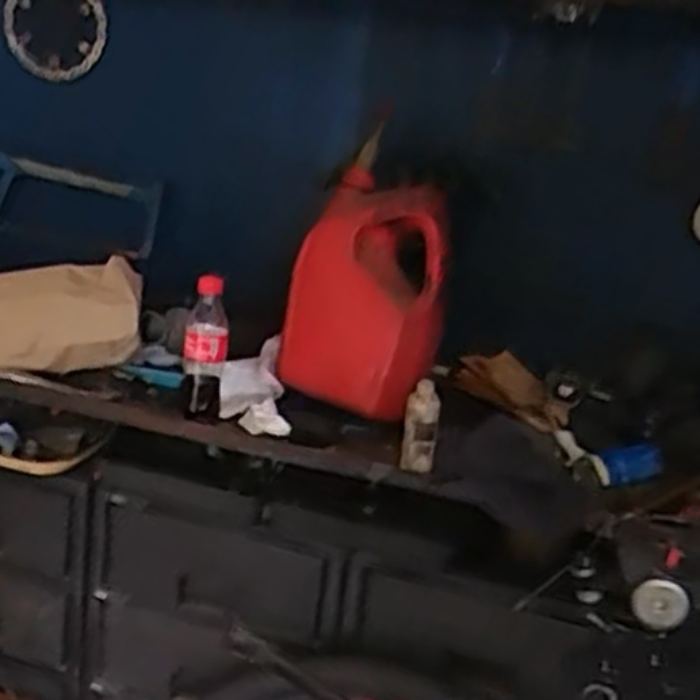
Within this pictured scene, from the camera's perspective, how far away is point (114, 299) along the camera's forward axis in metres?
1.327

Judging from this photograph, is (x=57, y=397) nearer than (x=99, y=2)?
Yes

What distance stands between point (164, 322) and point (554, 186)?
590 mm

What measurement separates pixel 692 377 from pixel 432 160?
0.506m

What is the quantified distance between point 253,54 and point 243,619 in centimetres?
76.5

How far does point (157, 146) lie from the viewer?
1460mm

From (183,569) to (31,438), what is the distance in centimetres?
29.2

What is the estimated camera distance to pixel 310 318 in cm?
129.5

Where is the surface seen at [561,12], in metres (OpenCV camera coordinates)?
(0.241, -0.385, 1.094)

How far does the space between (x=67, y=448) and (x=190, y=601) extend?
27.5 cm

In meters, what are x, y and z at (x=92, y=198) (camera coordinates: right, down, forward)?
(-0.418, -0.246, 1.540)

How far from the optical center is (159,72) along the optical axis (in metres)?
1.420

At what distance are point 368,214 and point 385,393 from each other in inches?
9.21

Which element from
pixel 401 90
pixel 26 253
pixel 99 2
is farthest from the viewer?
pixel 26 253

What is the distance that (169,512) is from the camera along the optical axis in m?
1.264

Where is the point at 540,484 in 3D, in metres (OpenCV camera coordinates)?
(0.216, 0.152, 1.102)

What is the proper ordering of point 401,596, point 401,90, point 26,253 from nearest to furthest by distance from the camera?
1. point 401,596
2. point 401,90
3. point 26,253

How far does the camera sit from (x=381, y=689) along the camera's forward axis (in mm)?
1217

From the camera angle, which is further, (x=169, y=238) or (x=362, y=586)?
(x=169, y=238)

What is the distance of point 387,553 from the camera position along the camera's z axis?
1162 millimetres

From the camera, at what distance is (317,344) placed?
1283 mm

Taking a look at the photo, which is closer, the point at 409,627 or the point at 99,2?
the point at 409,627

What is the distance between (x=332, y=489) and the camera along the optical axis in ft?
3.838
